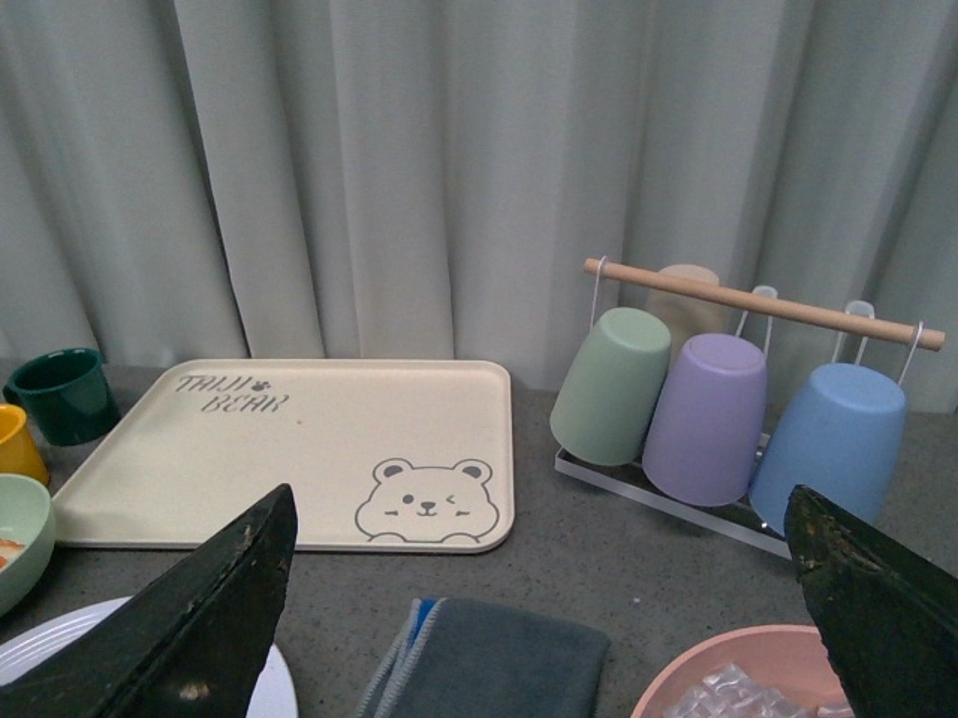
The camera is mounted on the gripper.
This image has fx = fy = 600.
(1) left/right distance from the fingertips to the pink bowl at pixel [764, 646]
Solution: right: 128 mm
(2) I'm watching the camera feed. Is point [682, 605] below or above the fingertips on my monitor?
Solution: below
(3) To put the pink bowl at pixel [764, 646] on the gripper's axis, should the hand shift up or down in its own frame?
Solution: down
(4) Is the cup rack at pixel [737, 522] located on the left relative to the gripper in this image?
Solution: no
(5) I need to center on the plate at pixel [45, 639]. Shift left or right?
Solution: left
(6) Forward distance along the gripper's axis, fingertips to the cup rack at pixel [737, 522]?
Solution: 257 mm
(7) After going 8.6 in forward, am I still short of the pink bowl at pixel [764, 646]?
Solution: no
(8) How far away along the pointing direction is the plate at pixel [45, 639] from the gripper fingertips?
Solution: 155 mm
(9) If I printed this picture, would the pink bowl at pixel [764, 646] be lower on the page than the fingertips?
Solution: yes
